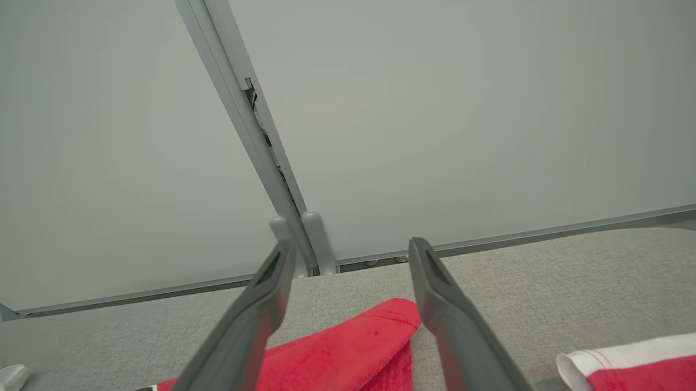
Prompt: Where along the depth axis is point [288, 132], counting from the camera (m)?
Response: It's roughly 0.465 meters from the lens.

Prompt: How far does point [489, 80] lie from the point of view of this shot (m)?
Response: 0.406 meters from the camera.

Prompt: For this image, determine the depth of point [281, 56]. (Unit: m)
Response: Point [281, 56] sits about 0.394 meters away.

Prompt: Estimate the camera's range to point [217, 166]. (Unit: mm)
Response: 506 millimeters.

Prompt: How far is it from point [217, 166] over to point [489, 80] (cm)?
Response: Straight line: 46.8 centimeters.

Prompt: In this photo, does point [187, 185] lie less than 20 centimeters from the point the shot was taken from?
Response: no

